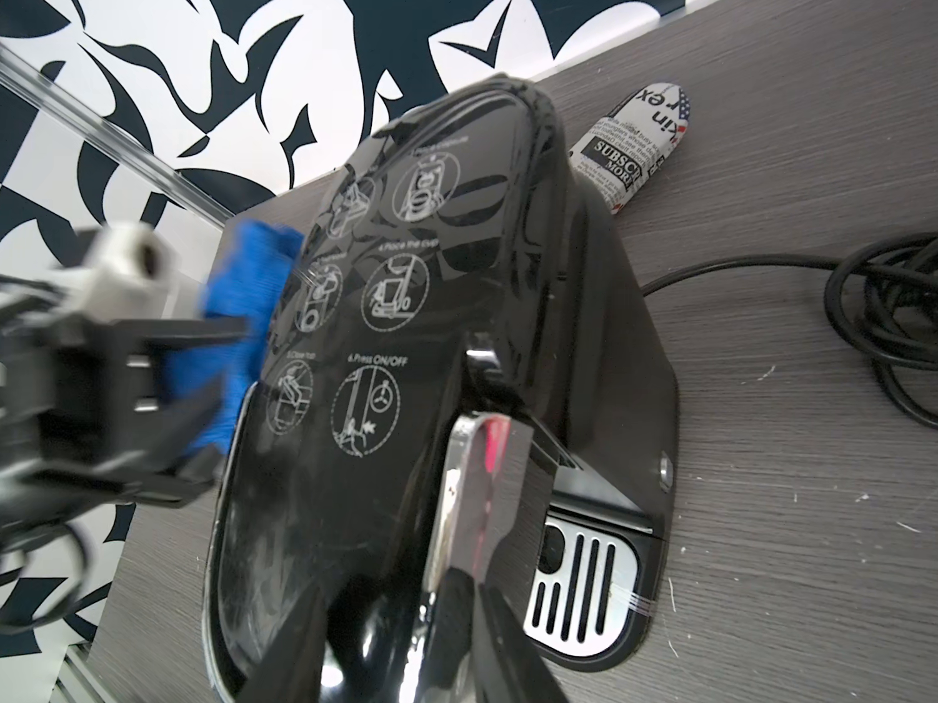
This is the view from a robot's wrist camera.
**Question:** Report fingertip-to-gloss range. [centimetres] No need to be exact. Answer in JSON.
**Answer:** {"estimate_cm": 14}

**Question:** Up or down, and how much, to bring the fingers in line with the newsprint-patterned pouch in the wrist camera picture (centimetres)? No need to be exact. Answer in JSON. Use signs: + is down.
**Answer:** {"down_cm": -9}

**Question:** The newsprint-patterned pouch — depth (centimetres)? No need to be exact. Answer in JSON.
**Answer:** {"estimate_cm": 30}

